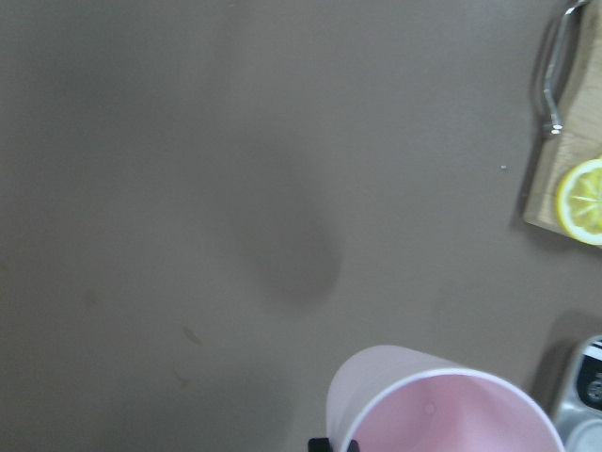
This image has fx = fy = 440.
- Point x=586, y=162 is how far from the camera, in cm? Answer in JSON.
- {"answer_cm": 29.1}
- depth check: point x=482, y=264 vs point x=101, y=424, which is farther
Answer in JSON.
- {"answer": "point x=482, y=264"}
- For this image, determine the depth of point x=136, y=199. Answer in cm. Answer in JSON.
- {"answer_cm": 27.0}
